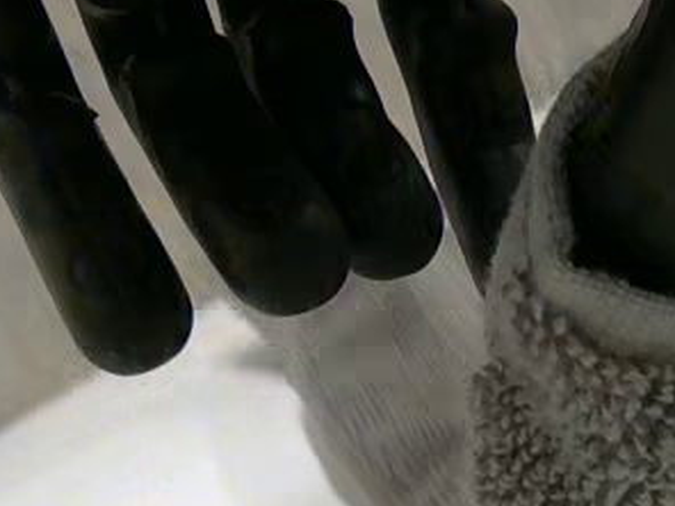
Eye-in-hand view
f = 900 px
What's the depth to the surface at 33,400? A rough figure will do. Don't use digits.
sixty centimetres
Next: the surface at 233,411 or the surface at 10,254, which is closer to the camera?
the surface at 233,411
distance from camera to the surface at 245,372? A rough figure will do. Don't use digits.
fifty centimetres
Can you tell how far the surface at 90,434 is from the camera? A rough figure will do. Don't use digits.
fifty-three centimetres
In the actual world, the surface at 233,411 is how far from the surface at 245,372? A rough figure will do. Don't use digits.
four centimetres
